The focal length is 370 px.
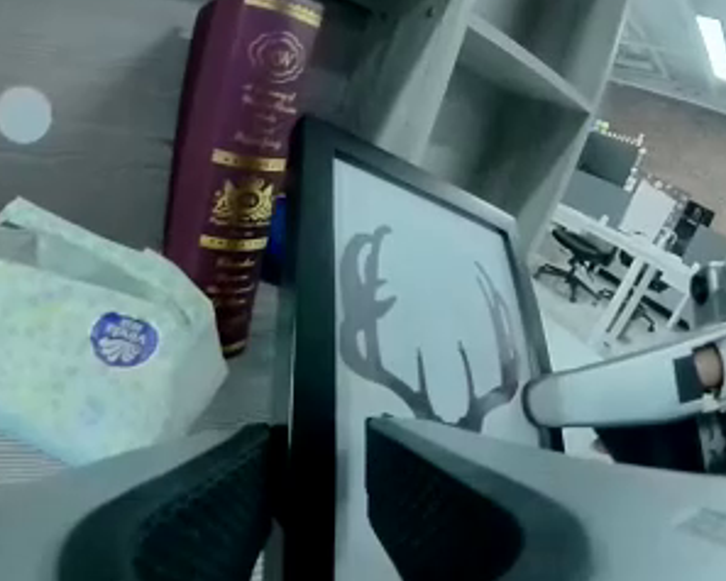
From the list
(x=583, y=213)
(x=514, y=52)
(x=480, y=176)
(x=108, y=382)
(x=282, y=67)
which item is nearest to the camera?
(x=108, y=382)

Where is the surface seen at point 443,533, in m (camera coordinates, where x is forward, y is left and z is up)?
(0.084, -0.021, -0.059)

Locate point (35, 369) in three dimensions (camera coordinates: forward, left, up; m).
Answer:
(0.122, 0.138, -0.039)

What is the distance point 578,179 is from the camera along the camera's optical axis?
7.263ft

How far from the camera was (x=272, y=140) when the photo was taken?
0.175 m

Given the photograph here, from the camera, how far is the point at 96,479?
2.58 inches

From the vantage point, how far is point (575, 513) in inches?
2.44

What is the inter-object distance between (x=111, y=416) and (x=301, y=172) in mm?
124

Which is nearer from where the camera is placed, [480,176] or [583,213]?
[480,176]

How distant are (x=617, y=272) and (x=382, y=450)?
3949mm

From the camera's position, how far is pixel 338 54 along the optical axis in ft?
1.067

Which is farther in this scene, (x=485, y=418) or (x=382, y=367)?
(x=485, y=418)

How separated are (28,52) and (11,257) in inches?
7.99

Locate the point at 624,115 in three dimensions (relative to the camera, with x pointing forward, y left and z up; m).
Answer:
(3.937, -3.357, 2.074)

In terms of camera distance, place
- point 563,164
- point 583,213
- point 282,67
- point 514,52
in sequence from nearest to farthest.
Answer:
1. point 282,67
2. point 514,52
3. point 563,164
4. point 583,213

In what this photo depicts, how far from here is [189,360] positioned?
155 millimetres

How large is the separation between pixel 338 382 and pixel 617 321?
311.0cm

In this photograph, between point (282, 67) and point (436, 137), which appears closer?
point (282, 67)

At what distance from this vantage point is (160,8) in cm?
22.2

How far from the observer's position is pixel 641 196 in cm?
200.6

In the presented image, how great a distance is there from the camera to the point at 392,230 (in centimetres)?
14.9

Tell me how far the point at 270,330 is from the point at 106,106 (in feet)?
0.783

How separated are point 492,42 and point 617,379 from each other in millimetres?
265
